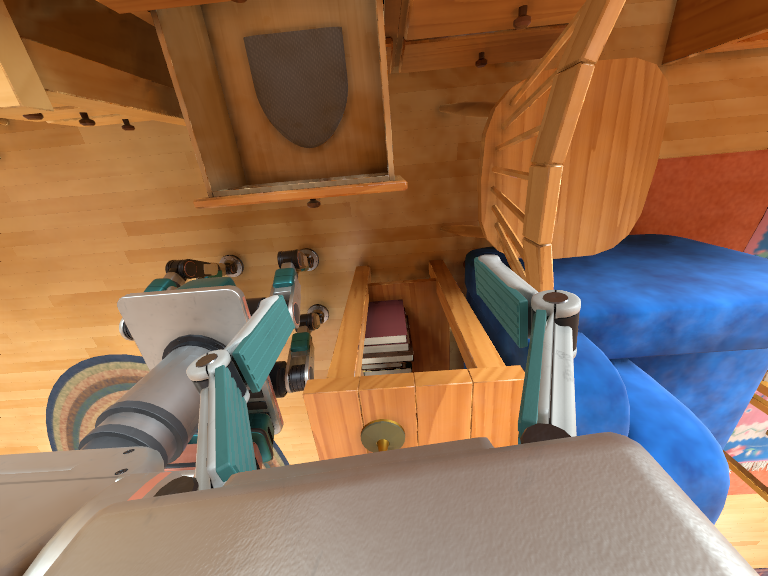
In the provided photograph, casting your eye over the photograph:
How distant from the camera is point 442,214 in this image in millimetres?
1153

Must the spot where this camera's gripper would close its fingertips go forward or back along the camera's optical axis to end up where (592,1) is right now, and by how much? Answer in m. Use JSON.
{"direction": "forward", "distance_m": 0.098}

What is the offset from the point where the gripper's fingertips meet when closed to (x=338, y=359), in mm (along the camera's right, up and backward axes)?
(-101, -155, -485)

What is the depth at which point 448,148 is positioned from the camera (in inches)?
41.66

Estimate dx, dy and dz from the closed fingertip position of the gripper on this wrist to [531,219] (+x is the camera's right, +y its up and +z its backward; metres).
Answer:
(0.178, 0.089, -0.174)

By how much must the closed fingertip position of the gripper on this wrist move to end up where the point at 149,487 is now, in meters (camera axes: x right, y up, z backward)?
(-0.211, -0.174, -0.092)

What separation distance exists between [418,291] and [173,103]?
0.843 m

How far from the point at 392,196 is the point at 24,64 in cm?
90.6

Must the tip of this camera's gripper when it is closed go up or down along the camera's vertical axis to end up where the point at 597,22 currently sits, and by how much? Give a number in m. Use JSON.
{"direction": "up", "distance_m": 0.241}

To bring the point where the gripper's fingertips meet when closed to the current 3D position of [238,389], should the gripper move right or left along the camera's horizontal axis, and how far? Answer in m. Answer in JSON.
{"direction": "left", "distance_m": 0.060}

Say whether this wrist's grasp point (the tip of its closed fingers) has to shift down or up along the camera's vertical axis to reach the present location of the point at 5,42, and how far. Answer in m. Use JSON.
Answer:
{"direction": "up", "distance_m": 0.298}

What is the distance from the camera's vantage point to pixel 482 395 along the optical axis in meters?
0.539

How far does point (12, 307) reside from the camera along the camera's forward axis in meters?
1.321

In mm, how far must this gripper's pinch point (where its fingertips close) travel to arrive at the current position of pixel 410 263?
1075

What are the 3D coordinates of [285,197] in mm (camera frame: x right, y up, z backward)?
(-197, 181, -582)

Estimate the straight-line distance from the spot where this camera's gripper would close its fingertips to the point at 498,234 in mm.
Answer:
576

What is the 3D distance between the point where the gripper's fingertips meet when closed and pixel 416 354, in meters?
1.052

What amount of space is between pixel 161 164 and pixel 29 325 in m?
1.083

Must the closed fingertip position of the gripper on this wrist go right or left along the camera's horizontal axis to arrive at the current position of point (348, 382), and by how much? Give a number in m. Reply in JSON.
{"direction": "left", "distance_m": 0.066}

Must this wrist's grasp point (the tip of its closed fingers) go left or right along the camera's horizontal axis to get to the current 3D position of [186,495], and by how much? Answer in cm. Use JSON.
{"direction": "left", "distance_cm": 3.3}
